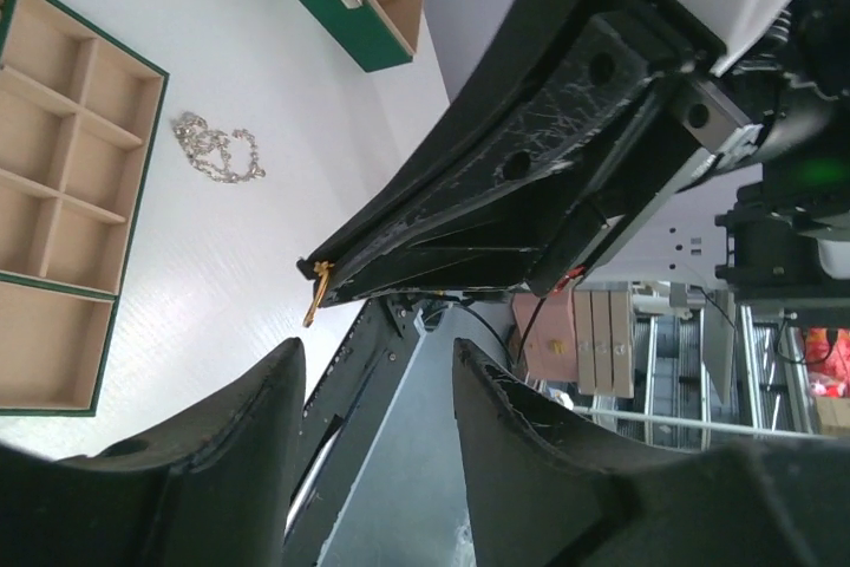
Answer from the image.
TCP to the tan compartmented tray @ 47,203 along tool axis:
125mm
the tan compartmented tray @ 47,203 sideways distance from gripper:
left by 178mm
